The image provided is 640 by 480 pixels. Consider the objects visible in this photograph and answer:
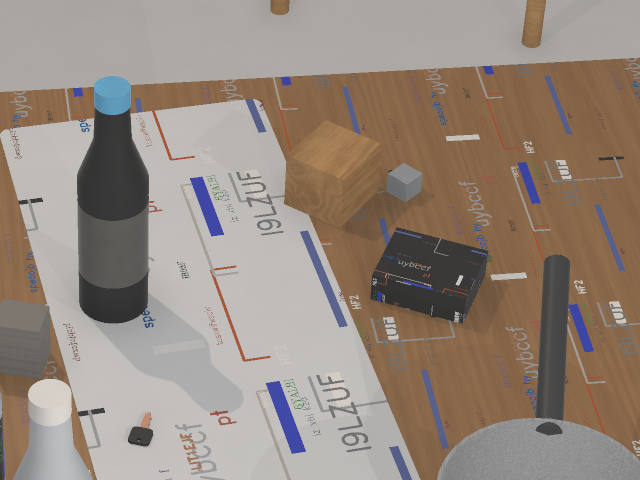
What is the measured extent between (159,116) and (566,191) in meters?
0.395

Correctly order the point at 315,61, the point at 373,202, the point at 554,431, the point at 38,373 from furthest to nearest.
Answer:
1. the point at 315,61
2. the point at 373,202
3. the point at 38,373
4. the point at 554,431

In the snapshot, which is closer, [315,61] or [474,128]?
[474,128]

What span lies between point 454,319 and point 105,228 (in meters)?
0.320

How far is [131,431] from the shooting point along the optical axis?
1.973 metres

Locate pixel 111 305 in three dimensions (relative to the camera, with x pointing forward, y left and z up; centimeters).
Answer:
(206.3, 17.9, -5.6)

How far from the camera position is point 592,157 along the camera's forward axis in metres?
2.292

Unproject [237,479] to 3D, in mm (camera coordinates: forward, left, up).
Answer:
(1941, 67, -193)

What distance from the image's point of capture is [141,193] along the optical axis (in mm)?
2001

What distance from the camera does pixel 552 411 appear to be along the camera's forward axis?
74.07 inches

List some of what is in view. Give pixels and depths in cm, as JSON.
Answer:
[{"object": "block", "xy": [24, 338], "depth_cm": 199.4}, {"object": "key", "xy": [141, 432], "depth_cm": 197.2}]

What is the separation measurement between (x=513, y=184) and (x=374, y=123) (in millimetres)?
155

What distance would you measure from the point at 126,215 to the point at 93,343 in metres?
0.125

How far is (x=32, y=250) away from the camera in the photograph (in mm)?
2146

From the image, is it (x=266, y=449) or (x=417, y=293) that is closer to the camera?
(x=266, y=449)

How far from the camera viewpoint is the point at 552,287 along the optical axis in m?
1.961

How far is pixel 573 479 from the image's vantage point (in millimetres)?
1905

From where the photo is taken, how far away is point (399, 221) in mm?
2204
